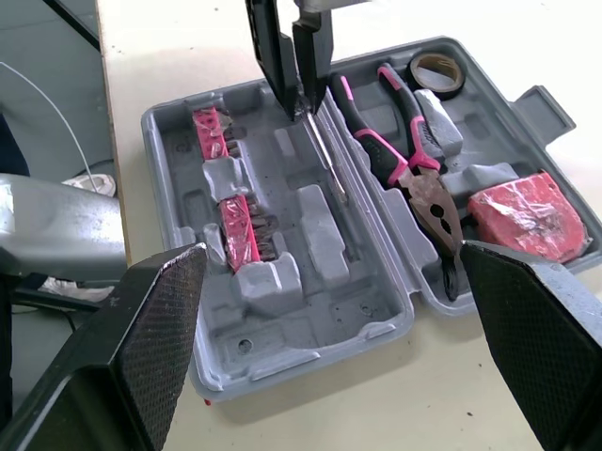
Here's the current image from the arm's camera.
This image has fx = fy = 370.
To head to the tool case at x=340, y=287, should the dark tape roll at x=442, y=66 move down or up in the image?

down

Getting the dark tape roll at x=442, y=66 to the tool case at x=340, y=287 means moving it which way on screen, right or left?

left

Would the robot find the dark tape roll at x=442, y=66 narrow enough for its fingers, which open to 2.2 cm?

No

